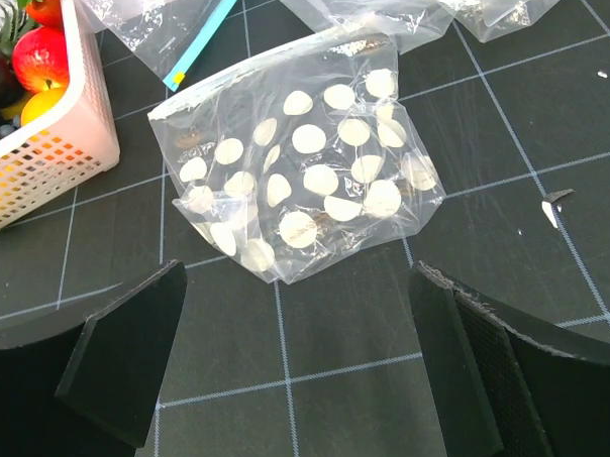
<question>depth of point <301, 394>
No need to be exact. Answer in a sentence.</question>
<answer>It's roughly 11in from the lens.</answer>
<question>Which object has the greater depth, point <318, 337> or point <80, 148>? Tell me briefly.</question>
<answer>Looks like point <80, 148>.</answer>
<question>So how far away from us is point <125, 90> in this picture? No need to be exact. Answer in a sentence.</question>
<answer>I'd say 19in.</answer>
<question>Nearer to camera: point <59, 385>, or point <413, 7>? Answer in a sentence.</question>
<answer>I'd say point <59, 385>.</answer>
